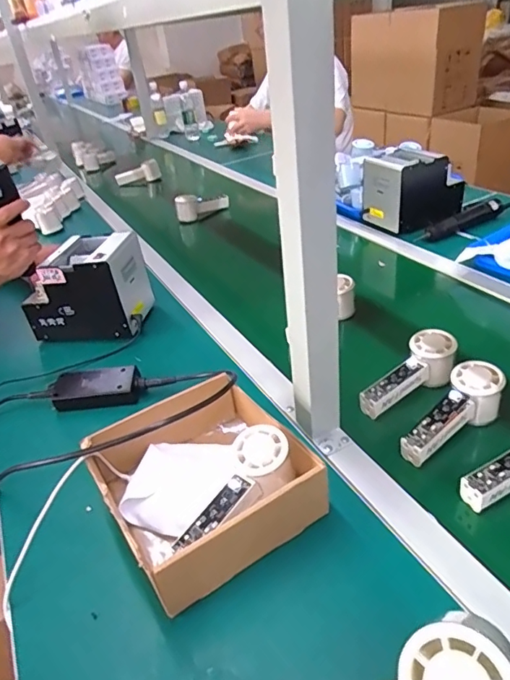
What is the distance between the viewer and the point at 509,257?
0.858 metres

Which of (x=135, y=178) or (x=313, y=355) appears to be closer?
(x=313, y=355)

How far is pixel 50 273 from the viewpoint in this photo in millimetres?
757

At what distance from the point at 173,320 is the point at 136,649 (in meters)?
0.533

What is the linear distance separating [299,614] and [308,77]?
44.2 cm

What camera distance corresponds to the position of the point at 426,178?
1.008 m

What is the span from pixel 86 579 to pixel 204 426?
21.0cm

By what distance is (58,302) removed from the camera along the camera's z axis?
0.793m

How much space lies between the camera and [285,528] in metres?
0.463

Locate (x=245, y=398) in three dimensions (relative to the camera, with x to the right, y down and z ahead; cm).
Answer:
(-1.1, 6.8, 56.8)

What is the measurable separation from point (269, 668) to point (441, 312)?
775 millimetres

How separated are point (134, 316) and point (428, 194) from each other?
0.657 meters

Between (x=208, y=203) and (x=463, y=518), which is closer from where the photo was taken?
(x=463, y=518)

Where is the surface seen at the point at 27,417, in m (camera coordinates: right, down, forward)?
(-0.321, 0.110, 0.694)

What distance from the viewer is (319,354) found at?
1.754ft

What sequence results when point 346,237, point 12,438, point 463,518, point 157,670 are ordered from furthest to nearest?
point 346,237 > point 12,438 > point 463,518 > point 157,670

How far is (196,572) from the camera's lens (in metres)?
0.419

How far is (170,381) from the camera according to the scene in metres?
0.685

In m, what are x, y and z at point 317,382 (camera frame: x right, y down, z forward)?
(0.070, 0.047, 0.550)

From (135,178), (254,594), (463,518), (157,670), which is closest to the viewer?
(157,670)

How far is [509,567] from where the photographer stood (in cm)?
53.1

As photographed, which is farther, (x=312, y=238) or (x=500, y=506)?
(x=500, y=506)

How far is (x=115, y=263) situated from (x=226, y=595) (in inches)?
20.41
